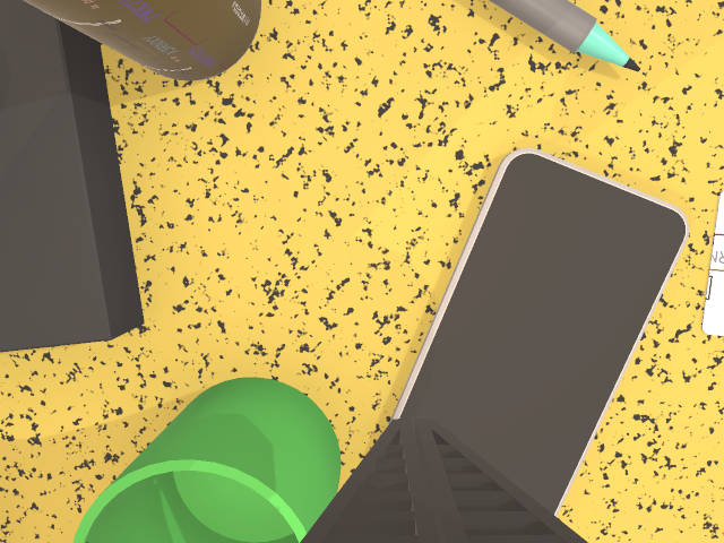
Q: Between the mug at (239, 446) and the point at (634, 311), which is further from where the shot was taken? Answer in a sentence.
A: I think the point at (634, 311).
Q: For the marker at (568, 28) and the point at (72, 378), whose distance to the camera is larger? Answer in a sentence.
A: That would be the point at (72, 378).
Q: Which object lies further away from the lens, the point at (196, 437) or the point at (235, 226)? Answer in a sentence.
A: The point at (235, 226) is farther.
Q: Would the point at (195, 70) be farther from the viewpoint than the point at (76, 351)? Write 1 for yes and 0 for no.
A: 0
Q: Camera distance of the phone at (543, 318), in m? Tell me briefly.
A: About 0.227 meters.
Q: Could you work out the distance between the phone at (543, 318) and the marker at (568, 28), in m? Tell me briefly.
A: About 0.100 meters.
